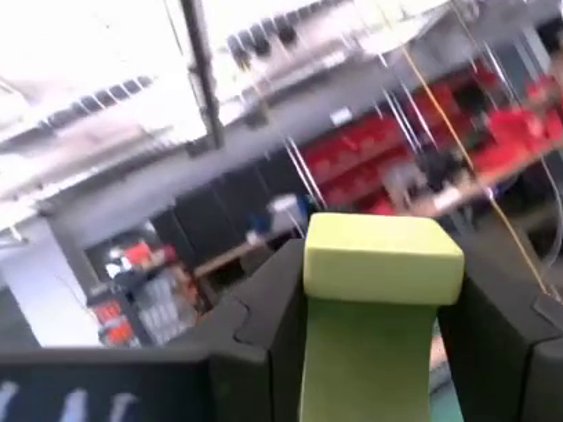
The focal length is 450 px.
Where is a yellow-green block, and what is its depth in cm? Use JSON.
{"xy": [384, 259], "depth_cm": 7.8}
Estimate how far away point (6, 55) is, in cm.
306.5
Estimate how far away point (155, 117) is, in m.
4.218
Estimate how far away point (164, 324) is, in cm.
266.5
